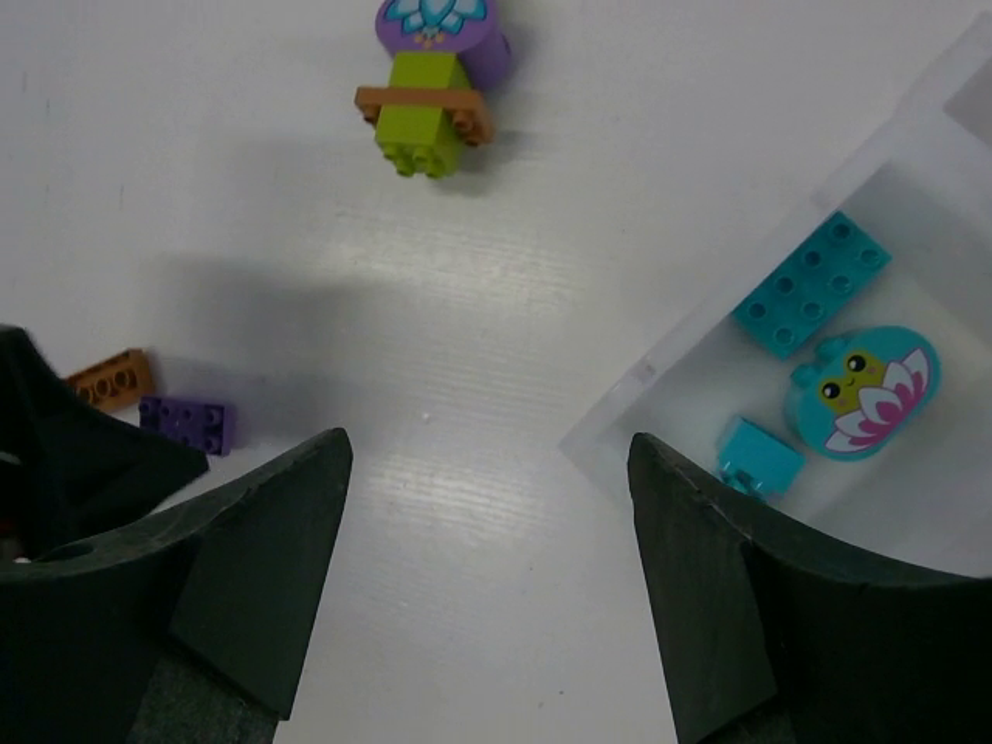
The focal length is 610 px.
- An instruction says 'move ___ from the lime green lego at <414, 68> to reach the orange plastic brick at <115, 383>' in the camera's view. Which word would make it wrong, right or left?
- right
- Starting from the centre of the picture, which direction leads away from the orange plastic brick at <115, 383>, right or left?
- right
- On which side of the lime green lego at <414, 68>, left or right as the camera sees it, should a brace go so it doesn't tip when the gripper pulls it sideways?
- right
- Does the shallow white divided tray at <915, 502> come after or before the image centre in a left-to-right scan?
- after
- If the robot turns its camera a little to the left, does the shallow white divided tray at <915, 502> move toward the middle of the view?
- no
